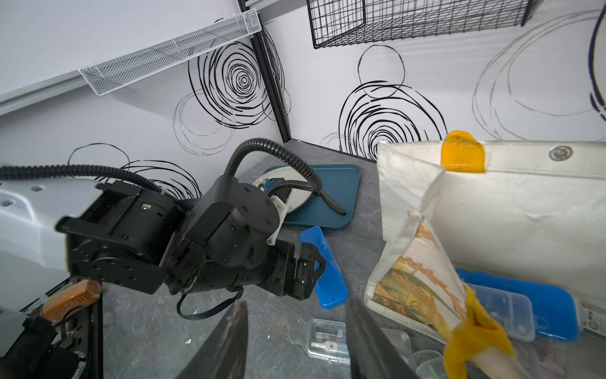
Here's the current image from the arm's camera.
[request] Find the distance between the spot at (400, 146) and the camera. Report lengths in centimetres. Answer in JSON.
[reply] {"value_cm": 24.8}
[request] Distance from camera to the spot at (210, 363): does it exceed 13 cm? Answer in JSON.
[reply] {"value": false}
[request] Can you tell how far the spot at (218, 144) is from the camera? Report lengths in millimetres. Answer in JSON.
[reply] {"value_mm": 741}
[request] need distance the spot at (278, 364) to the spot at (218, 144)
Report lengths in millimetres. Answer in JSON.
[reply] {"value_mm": 628}
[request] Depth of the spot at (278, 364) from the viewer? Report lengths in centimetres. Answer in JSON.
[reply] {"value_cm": 31.0}
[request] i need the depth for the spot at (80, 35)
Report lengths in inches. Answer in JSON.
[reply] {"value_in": 18.3}
